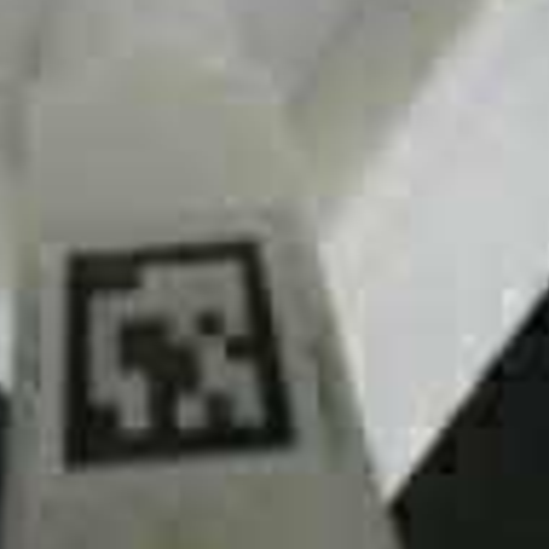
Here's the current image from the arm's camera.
The photo places the surface at <366, 124> at a depth of 5.2 inches.
Along the optical axis, the surface at <499, 534> is offset behind the surface at <494, 239> by 2.0 inches.
The camera sees the surface at <401, 447> at a depth of 5.6 inches.
The range from the camera to the surface at <372, 49> is 5.5 inches.
From the viewpoint of this photo, the surface at <407, 2> is 5.4 inches away.
